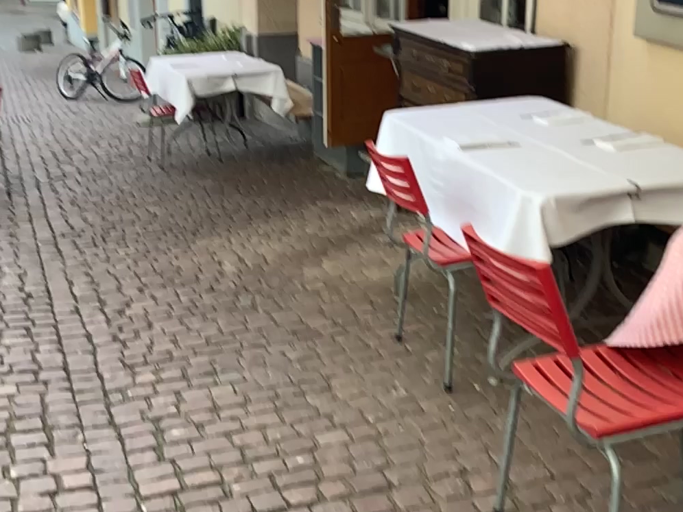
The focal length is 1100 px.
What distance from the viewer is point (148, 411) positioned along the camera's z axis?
3.48 metres

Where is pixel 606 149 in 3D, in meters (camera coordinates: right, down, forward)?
(0.93, -0.37, 3.84)

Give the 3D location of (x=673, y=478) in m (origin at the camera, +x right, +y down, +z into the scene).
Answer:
(0.86, 0.58, 2.87)

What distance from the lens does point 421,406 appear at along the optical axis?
11.3 ft

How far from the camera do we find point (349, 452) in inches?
123

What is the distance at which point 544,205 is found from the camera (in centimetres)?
329

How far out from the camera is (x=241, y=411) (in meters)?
3.46

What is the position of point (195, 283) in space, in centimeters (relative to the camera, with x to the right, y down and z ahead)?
(-66, 12, 493)

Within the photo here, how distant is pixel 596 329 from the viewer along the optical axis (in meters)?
4.01

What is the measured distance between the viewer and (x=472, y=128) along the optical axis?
13.6 feet

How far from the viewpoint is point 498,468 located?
2.93m

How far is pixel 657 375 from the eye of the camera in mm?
2436
